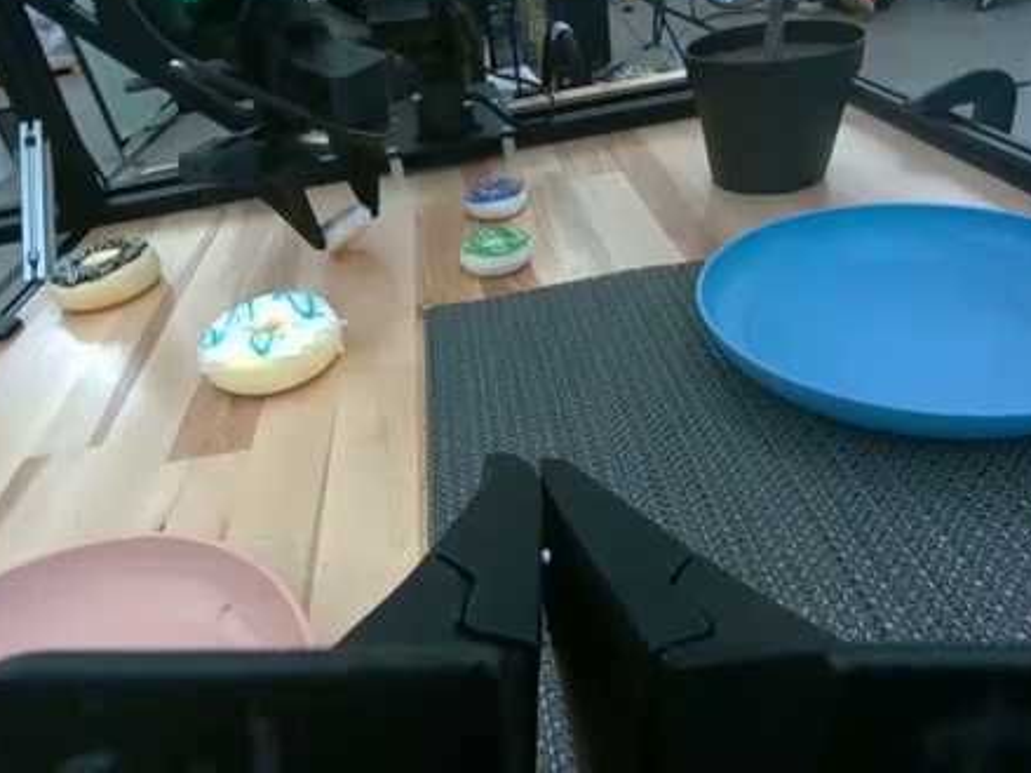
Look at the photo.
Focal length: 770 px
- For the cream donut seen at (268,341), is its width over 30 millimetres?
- yes
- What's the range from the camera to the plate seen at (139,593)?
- 303 millimetres
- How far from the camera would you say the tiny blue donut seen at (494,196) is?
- 588 millimetres
